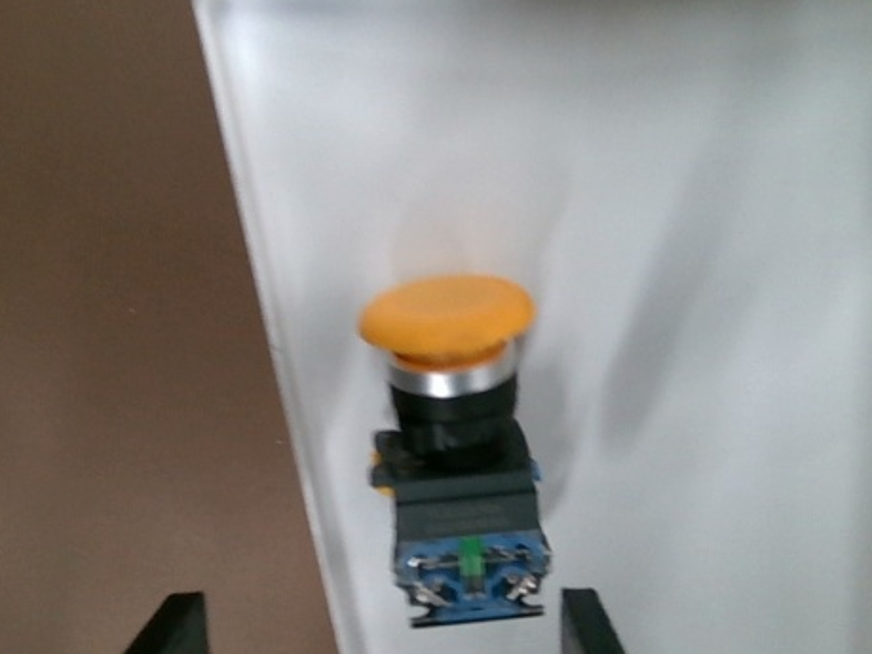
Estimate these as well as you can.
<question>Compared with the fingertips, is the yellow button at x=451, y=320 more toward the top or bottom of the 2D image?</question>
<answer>top</answer>
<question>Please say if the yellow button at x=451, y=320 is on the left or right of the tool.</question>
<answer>right</answer>
